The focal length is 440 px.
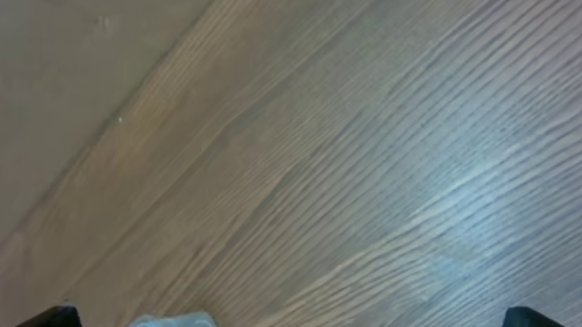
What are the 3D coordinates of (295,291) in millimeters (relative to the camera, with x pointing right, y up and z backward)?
(5, -144, -490)

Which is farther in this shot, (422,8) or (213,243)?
(213,243)

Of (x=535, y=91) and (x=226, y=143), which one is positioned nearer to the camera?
(x=535, y=91)

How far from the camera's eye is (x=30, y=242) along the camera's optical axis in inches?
29.37

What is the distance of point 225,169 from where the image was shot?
1.813 ft

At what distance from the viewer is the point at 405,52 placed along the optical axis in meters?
0.45

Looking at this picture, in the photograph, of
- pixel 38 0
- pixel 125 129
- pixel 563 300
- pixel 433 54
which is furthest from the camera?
pixel 125 129

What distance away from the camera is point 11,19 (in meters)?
0.47

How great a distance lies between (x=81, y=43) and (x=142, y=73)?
103mm

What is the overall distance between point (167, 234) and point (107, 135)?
19.4 centimetres

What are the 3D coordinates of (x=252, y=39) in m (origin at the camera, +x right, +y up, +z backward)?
(-0.048, 0.154, -0.548)

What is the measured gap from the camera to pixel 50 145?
2.140 ft

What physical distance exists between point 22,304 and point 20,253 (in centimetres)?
8.9

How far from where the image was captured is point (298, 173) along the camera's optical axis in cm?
50.2

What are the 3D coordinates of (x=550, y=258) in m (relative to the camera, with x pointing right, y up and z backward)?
(0.221, -0.082, -0.375)

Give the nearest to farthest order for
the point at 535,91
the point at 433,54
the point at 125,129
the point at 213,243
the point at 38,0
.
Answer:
1. the point at 535,91
2. the point at 433,54
3. the point at 38,0
4. the point at 213,243
5. the point at 125,129

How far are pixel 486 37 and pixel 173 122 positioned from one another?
0.40 meters

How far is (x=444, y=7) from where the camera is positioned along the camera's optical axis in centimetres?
43.6

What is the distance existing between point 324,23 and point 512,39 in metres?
0.20

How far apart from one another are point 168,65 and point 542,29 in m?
0.45

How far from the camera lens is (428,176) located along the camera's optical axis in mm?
431

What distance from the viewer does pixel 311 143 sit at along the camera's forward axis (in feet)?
1.63

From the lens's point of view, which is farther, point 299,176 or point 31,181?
point 31,181
